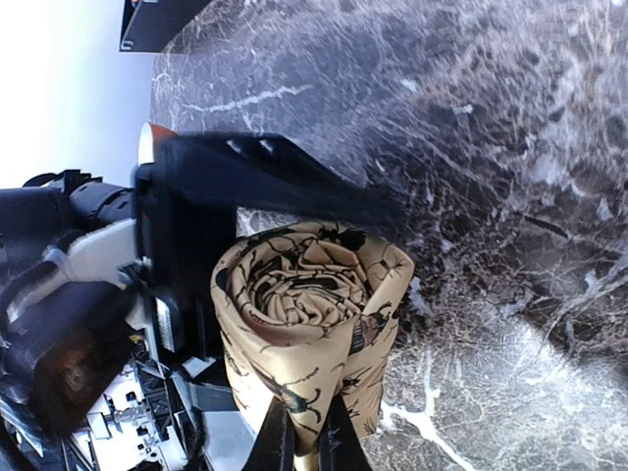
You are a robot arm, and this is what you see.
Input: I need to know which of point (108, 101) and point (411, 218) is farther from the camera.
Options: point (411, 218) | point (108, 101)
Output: point (108, 101)
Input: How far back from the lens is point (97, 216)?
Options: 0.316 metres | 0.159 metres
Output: 0.159 metres
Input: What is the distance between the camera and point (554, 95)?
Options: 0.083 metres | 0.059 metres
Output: 0.083 metres
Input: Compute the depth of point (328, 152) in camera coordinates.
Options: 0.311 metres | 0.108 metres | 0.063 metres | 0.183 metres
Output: 0.183 metres
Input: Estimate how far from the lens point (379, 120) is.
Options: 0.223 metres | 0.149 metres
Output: 0.149 metres
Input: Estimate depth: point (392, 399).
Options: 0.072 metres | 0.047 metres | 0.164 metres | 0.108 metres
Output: 0.164 metres
